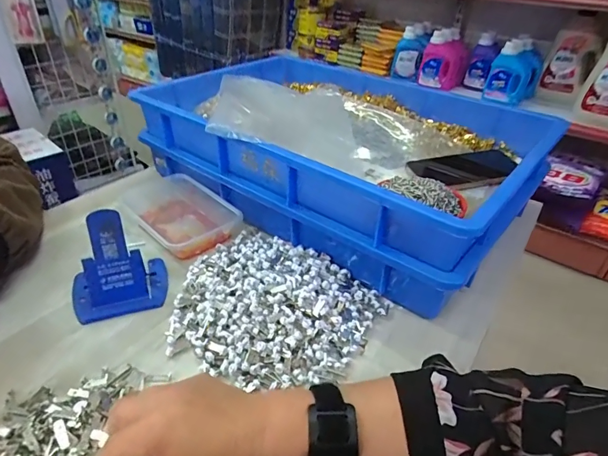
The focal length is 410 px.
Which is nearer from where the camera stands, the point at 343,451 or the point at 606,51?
the point at 343,451

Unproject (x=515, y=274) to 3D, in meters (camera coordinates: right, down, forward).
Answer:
(0.757, 0.166, 1.476)

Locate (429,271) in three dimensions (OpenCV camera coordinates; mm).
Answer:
(124, 43, 408)

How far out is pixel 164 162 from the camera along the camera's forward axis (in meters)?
0.657

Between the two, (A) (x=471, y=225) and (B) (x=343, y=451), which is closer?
(B) (x=343, y=451)

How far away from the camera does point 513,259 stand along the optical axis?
1424mm

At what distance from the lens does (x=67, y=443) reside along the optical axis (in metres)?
0.328

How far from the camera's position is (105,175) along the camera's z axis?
1790 millimetres

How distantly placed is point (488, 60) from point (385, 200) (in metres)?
1.313

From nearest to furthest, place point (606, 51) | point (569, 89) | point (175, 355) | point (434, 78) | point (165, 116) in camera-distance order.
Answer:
point (175, 355) < point (165, 116) < point (606, 51) < point (569, 89) < point (434, 78)

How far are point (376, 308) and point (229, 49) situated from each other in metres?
2.111

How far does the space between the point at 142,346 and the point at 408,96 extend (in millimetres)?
554

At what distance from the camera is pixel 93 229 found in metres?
0.439

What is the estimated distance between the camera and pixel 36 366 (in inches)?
15.54

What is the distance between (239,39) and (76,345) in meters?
2.093

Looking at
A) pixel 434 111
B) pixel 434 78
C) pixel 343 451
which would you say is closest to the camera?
pixel 343 451

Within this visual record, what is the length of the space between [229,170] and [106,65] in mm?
1314

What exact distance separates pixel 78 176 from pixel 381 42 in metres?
1.432

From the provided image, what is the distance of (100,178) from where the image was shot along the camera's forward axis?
1.783 meters

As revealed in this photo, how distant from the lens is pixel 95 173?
1773mm

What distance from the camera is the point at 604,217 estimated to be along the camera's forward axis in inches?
55.07

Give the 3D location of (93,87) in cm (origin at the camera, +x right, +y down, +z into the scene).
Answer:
(-82.0, -54.6, 160.6)

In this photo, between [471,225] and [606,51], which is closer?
[471,225]
